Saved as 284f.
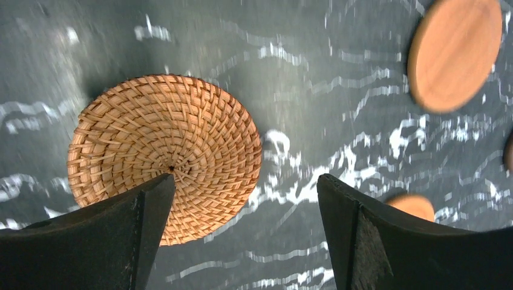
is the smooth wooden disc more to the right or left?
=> right
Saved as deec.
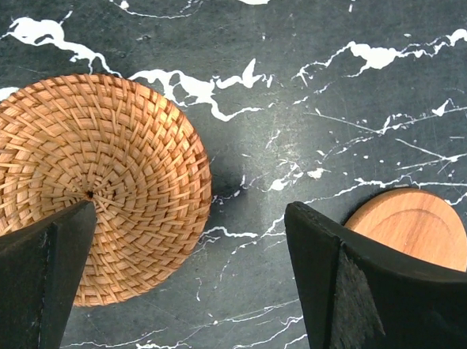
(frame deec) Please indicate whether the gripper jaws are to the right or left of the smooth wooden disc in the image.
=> left
